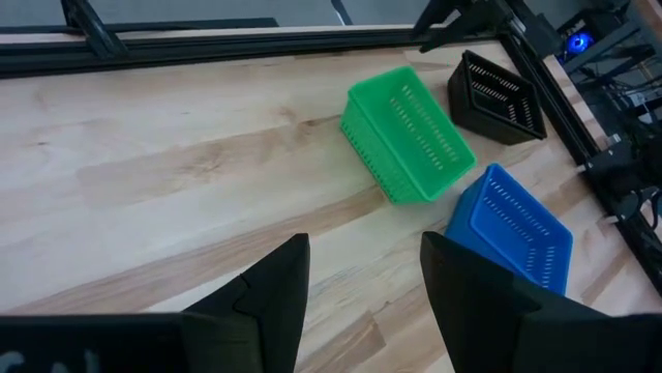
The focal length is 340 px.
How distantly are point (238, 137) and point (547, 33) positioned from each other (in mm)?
307

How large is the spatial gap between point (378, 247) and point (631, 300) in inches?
20.19

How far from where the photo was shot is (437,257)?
91 mm

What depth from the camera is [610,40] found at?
1743mm

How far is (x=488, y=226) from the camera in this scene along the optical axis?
0.463 meters

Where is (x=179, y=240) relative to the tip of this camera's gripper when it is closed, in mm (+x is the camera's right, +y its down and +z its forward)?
(-147, 26, 186)

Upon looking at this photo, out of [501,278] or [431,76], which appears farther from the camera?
[431,76]

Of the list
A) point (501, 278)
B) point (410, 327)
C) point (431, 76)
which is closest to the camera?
point (501, 278)

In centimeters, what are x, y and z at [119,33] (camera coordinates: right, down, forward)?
(-21.1, -15.4, 32.6)

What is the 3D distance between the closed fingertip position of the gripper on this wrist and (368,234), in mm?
279

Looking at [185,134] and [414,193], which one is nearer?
[185,134]

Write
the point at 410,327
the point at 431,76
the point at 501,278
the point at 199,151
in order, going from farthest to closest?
the point at 431,76 → the point at 410,327 → the point at 199,151 → the point at 501,278

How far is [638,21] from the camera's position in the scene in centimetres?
155.8

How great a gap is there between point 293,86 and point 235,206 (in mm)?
174

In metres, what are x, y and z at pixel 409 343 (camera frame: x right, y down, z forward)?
(0.080, 0.164, 0.357)

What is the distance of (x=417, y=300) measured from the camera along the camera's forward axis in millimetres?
381

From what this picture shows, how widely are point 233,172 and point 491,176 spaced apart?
325 mm

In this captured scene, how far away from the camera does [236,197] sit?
0.332 metres

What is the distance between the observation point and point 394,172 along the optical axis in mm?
375

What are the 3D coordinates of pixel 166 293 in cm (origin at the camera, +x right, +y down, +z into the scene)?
(-14.0, 8.6, 27.7)

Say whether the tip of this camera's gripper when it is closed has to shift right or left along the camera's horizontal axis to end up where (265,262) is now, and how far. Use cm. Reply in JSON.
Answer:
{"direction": "left", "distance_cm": 2.7}

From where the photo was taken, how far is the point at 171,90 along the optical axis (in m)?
0.342

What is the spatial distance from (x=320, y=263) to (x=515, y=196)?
0.281m

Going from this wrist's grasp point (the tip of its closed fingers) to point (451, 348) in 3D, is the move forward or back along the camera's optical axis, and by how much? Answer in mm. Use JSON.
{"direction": "back", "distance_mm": 25}

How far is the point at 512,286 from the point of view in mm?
68

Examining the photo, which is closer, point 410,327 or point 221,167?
point 221,167

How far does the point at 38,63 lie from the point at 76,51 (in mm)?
31
